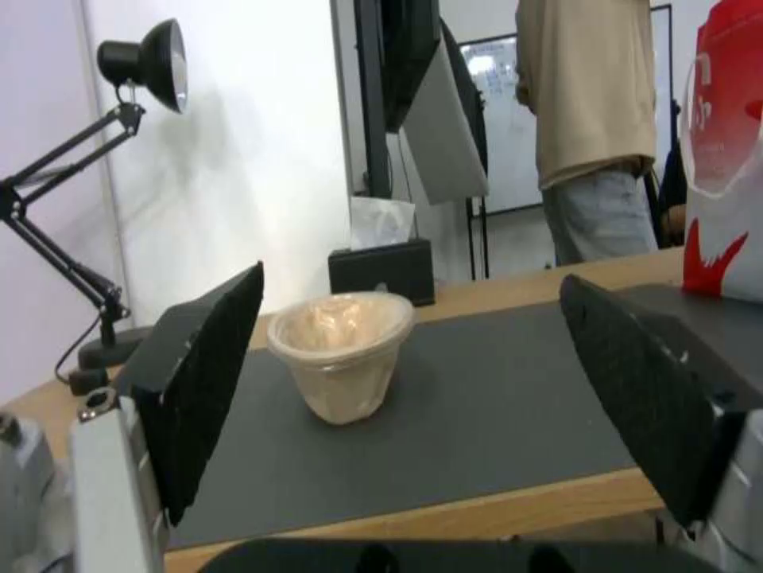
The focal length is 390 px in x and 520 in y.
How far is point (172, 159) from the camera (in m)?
0.878
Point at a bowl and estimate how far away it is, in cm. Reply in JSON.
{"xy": [342, 354], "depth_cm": 31.2}
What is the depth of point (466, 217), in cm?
302.4
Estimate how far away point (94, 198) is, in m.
0.851
